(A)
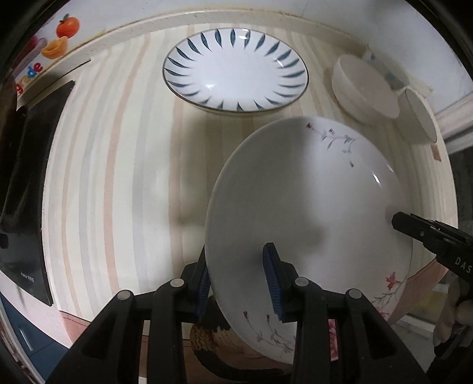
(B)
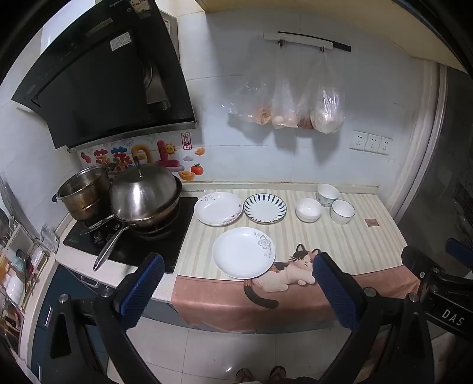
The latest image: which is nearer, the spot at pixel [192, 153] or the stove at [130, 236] stove at [130, 236]
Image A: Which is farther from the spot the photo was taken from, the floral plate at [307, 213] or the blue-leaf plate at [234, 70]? blue-leaf plate
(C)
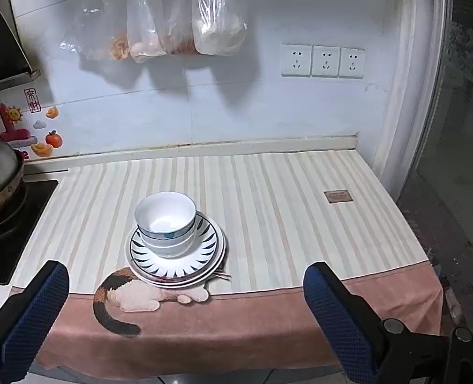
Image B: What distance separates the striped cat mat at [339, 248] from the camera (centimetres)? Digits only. 62.1
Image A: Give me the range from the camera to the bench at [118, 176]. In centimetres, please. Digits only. 18.3
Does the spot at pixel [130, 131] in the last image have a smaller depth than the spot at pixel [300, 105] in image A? nope
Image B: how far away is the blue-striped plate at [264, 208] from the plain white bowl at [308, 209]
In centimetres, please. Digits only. 20.3
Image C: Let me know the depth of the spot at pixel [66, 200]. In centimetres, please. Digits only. 75.0
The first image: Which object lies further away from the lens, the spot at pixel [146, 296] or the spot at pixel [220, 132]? spot at pixel [220, 132]
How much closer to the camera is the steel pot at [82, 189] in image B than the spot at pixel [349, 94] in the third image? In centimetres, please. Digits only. 29.3
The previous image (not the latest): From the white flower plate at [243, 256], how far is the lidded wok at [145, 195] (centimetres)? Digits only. 41.4
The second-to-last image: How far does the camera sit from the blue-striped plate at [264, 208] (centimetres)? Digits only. 81.2
